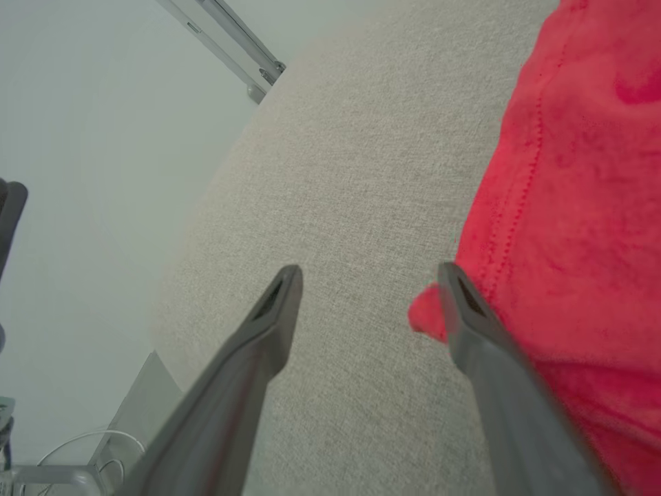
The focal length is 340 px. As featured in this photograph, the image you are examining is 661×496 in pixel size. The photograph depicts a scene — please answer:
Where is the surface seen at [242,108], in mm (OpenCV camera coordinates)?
(-284, -454, 1121)

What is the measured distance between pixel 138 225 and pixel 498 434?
1.113m

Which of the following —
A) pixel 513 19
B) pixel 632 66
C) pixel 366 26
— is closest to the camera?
pixel 632 66

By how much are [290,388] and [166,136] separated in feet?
3.297

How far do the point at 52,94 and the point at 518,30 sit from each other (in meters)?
1.061

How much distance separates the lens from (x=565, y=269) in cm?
8.1

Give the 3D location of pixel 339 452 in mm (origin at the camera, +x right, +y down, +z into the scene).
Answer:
(5, 102, 168)

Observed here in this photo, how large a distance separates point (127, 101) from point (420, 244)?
1.045 metres

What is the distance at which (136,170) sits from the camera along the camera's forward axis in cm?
98.0

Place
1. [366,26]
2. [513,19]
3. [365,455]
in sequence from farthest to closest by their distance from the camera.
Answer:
[366,26], [513,19], [365,455]

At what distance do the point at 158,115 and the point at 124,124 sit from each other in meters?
0.091

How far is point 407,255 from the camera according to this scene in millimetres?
180

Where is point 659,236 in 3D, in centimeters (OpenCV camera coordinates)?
(7.3, -0.2, 6.8)

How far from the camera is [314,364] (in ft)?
0.655

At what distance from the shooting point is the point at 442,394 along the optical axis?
139 millimetres

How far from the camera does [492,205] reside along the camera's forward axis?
0.353 feet

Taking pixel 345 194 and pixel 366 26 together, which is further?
pixel 366 26

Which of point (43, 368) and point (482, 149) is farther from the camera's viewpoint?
point (43, 368)

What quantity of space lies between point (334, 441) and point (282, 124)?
33.3cm

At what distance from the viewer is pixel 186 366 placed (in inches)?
12.32

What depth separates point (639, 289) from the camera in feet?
0.228

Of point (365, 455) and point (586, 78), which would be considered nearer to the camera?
point (586, 78)

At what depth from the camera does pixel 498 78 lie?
0.629 feet
